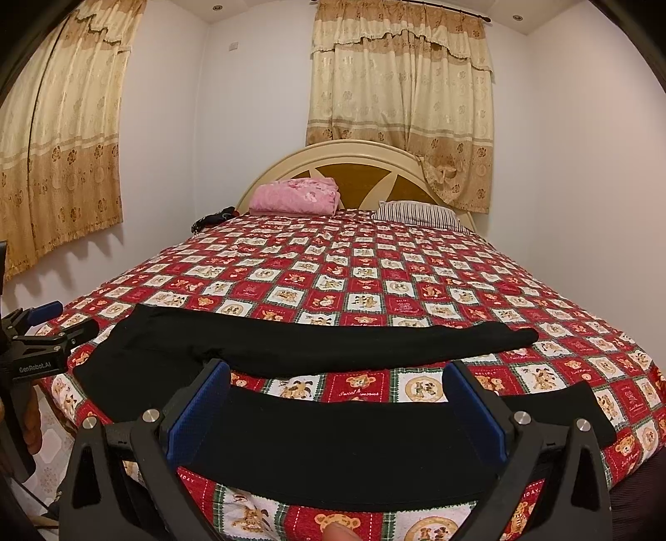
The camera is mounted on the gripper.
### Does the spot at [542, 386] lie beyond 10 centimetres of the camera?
Yes

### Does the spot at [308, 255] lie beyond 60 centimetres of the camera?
Yes

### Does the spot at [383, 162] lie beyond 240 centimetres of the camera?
No

